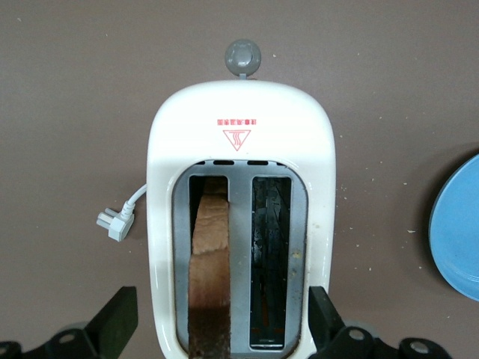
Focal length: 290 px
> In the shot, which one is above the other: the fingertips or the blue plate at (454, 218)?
the blue plate at (454, 218)
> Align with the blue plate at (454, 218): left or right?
right
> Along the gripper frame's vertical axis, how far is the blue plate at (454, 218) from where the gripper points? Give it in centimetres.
up by 0.4 centimetres
